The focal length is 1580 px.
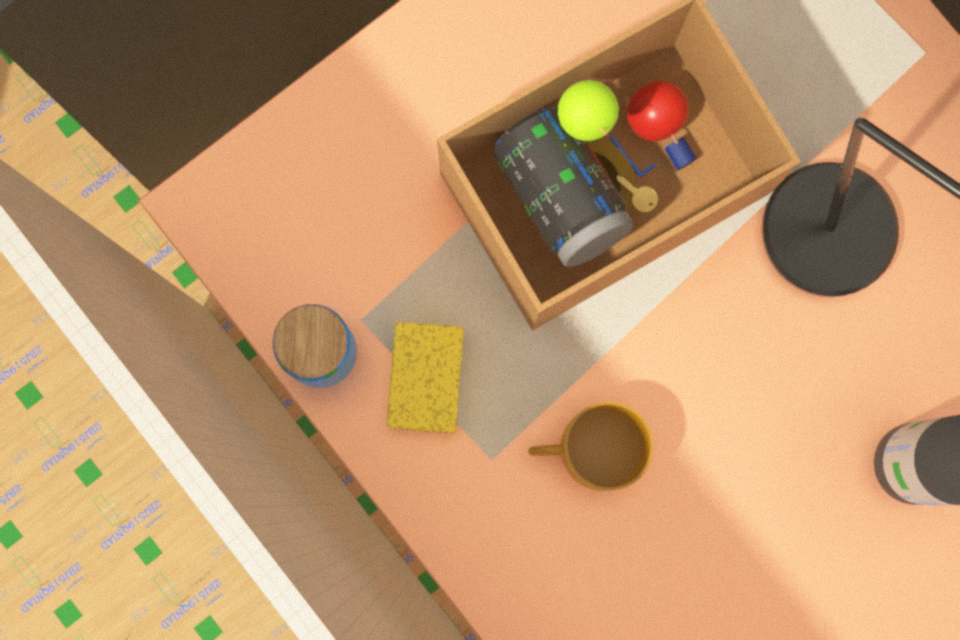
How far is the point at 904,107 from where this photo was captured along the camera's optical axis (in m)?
1.746

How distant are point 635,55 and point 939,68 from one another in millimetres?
352

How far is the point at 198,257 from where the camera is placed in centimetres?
172.2

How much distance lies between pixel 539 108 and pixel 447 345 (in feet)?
0.879

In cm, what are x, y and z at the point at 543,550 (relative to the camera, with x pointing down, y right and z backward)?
(24.6, 6.8, -168.9)

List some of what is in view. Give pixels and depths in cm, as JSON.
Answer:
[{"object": "jar", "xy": [314, 346], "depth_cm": 159.1}, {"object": "key", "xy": [641, 196], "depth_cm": 167.3}]

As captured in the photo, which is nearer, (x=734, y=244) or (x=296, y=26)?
(x=734, y=244)

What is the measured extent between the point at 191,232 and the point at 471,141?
33.2 cm

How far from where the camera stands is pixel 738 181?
1730mm

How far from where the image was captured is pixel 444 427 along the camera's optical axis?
1.662 m

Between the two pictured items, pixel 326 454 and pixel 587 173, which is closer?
pixel 587 173

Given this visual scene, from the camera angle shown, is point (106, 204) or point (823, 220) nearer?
point (823, 220)

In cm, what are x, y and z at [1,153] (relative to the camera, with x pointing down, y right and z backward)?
(-26.6, -76.3, -252.2)

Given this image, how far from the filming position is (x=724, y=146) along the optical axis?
173.4cm

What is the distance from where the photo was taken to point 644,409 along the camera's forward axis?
1.707 metres

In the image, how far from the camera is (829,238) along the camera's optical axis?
1.708m

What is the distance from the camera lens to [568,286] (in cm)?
171.6

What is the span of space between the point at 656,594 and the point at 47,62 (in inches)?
34.80
